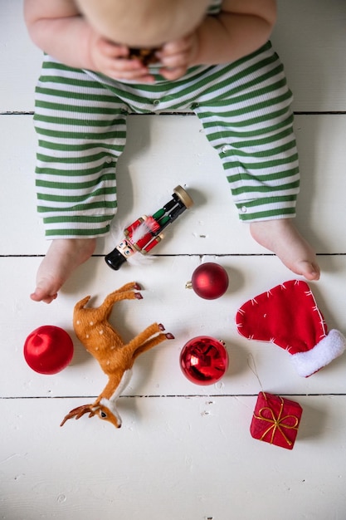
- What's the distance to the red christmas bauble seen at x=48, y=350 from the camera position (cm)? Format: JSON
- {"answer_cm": 89.0}
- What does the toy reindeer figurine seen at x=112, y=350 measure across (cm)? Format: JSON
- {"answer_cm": 10.8}
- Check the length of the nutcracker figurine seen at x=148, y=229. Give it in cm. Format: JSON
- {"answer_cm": 12.7}
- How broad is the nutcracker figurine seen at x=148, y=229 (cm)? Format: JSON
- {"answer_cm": 3.6}
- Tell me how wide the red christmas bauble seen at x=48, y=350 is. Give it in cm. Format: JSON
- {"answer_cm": 5.8}
